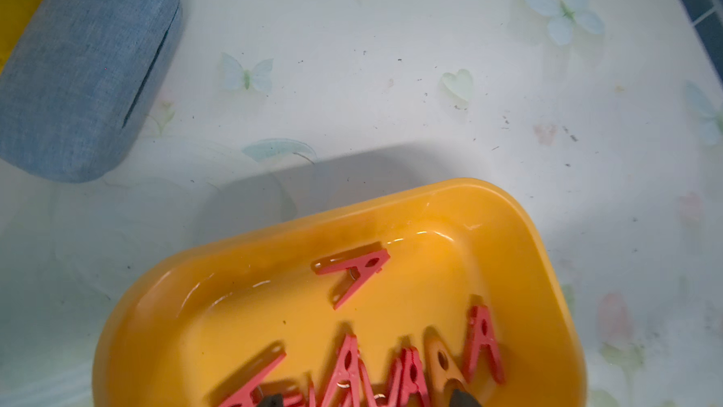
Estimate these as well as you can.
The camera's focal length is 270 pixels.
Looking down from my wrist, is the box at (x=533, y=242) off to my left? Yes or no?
No.

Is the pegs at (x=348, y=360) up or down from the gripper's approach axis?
Down.

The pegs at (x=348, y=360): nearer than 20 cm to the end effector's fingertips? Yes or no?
Yes.

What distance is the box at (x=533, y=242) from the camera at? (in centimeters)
Approximately 16.8 cm.

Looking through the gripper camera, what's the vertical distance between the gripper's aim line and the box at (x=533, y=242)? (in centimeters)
Up by 1.1 cm.

